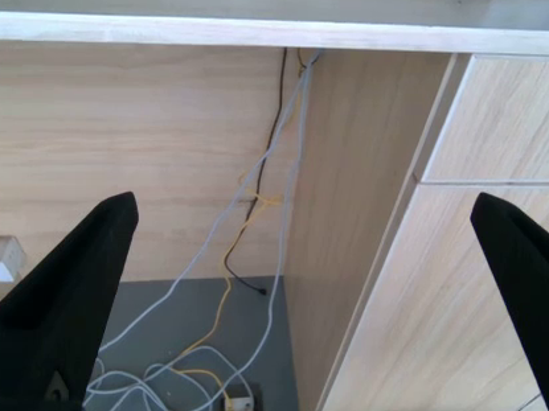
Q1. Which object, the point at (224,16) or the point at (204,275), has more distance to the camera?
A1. the point at (204,275)

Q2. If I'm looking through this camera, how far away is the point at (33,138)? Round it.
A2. roughly 36 inches

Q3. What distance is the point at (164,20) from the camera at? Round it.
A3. roughly 12 inches

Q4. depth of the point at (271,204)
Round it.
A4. roughly 43 inches

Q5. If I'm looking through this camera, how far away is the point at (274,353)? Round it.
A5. roughly 45 inches

